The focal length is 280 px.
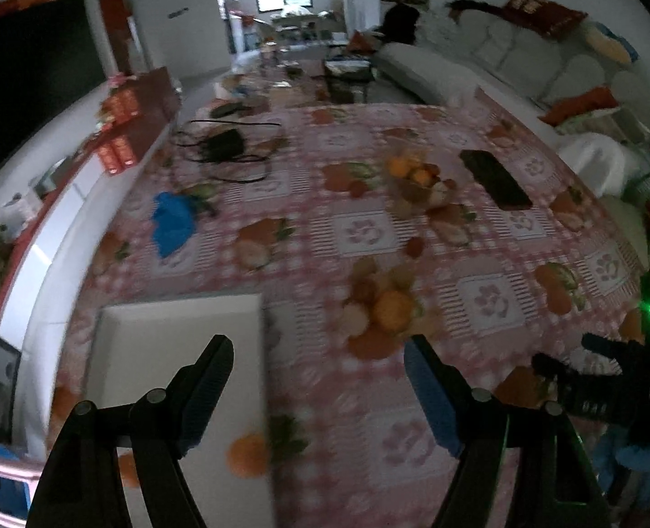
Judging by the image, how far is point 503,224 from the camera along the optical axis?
1.119 feet

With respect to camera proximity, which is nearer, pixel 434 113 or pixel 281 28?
pixel 434 113

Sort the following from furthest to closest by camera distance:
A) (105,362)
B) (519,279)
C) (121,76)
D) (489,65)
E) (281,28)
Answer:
(281,28), (121,76), (489,65), (519,279), (105,362)

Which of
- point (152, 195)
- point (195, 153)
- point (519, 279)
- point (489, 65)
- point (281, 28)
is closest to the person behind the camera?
point (519, 279)

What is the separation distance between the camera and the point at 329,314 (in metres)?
0.274

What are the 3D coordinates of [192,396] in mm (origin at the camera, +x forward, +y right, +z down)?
(70, -40, 40)

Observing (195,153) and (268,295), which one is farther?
(195,153)

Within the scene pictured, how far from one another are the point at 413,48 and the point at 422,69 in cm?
48.7

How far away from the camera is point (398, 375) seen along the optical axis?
0.760 feet

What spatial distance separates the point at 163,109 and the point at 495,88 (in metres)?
2.624

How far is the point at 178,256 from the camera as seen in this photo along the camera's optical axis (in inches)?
13.18

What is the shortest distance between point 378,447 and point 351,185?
338 mm

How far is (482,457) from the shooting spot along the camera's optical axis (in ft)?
0.154

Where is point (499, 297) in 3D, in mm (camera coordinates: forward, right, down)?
(271, 197, 37)

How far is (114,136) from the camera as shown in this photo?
147.4 cm

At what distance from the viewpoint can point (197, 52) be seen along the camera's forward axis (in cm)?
298.4

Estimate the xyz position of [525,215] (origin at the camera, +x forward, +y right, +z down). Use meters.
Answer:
(0.350, 0.314, -0.076)

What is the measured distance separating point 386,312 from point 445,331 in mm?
71

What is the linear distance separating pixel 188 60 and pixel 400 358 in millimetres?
4742

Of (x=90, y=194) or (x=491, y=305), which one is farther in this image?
(x=90, y=194)

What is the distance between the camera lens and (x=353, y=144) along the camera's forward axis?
47.7cm

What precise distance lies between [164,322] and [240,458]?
176 mm

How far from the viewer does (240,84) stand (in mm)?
828
